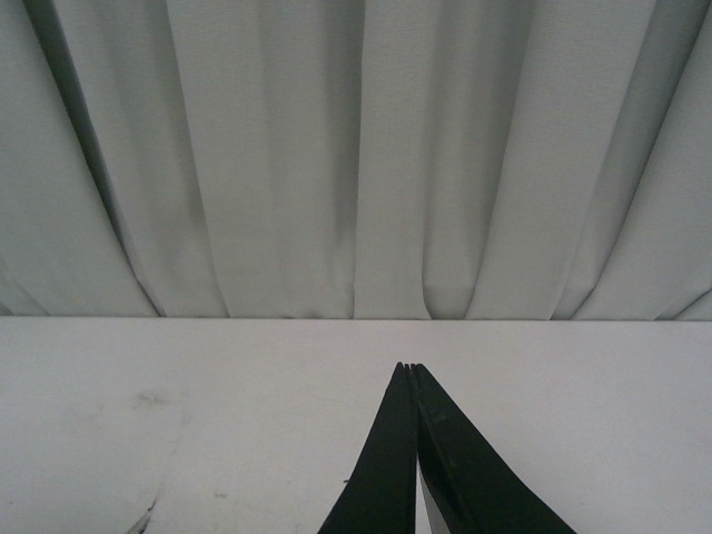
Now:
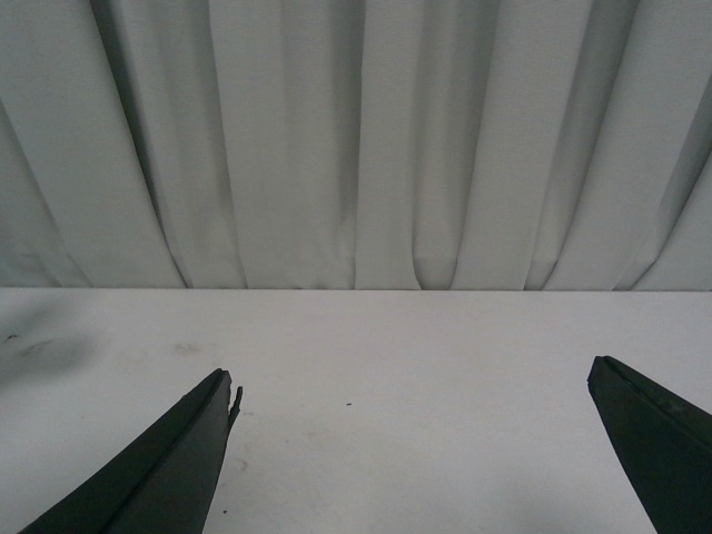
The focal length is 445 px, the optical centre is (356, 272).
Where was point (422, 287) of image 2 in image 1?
[432, 317]
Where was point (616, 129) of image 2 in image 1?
[682, 135]
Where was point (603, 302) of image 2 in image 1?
[645, 334]
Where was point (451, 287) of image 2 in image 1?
[465, 317]
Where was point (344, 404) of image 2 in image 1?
[340, 481]
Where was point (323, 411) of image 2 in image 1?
[314, 490]
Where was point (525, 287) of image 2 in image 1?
[553, 317]
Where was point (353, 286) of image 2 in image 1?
[351, 315]
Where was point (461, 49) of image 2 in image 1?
[488, 33]
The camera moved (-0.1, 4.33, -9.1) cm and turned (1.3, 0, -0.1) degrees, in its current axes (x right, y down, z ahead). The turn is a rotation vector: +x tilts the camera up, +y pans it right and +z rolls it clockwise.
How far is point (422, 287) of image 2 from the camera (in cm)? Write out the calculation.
Same point in image 1: (432, 317)
Lens distortion: small
With the camera's turn undone = (432, 317) rotated by (-1.3, 0, 0.1) degrees = (432, 327)
Shift in y = 327 - 287 = 40 px
Pixels from centre = 327 - 272 = 55 px
Depth = (focal length × move down - pixels from centre × move ahead) / shift = (445 × 4.33 - 55 × (-9.1)) / 40 = (1926.85 - (-500.5)) / 40 = 2427.35 / 40 = 60.7 cm
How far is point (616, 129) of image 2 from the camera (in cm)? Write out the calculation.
Same point in image 1: (682, 135)
Lens distortion: small
With the camera's turn undone = (682, 135) rotated by (-1.3, 0, 0.1) degrees = (680, 147)
Shift in x = 680 - 616 = 64 px
Pixels from centre = 680 - 356 = 324 px
Depth = (focal length × move right - pixels from centre × move ahead) / shift = (445 × (-0.1) - 324 × (-9.1)) / 64 = (-44.5 - (-2948.4)) / 64 = 2903.9 / 64 = 45.4 cm
